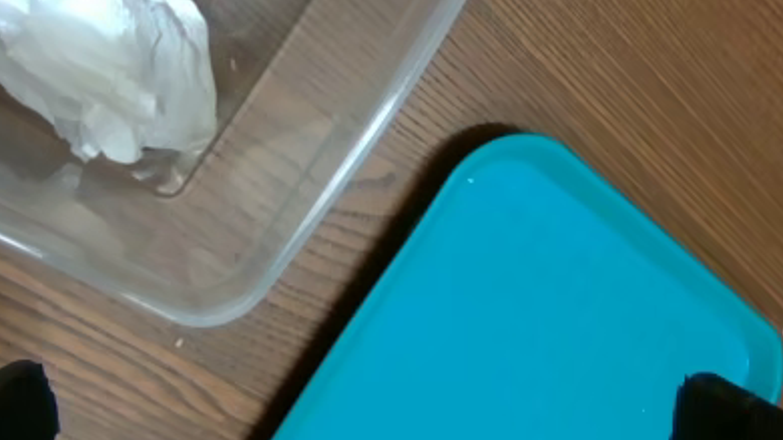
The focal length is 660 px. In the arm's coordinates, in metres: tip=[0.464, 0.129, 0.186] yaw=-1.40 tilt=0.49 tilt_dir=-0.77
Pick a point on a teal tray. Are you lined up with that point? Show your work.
Teal tray: at (480, 414)
Spot straight below the gripper: (179, 173)
Offset right in the image ≈ 0.150 m
Offset up in the image ≈ -0.140 m
Image right, in the arm's axes = (cos(yaw), sin(yaw)) = (cos(-1.40), sin(-1.40)) = (0.170, -0.985)
Image up, in the arm's axes = (-sin(yaw), cos(yaw)) = (0.985, 0.170)
Move = offset right × image right + offset up × image up = 0.150 × (0.170, -0.985) + (-0.140) × (0.985, 0.170) = (-0.112, -0.172) m
New position = tip + move = (0.464, 0.129) + (-0.112, -0.172) = (0.352, -0.043) m
Length of the move = √((-0.112)² + (-0.172)²) = 0.205 m
Lined up (within 0.02 m)? 0.205 ≥ 0.02, so no
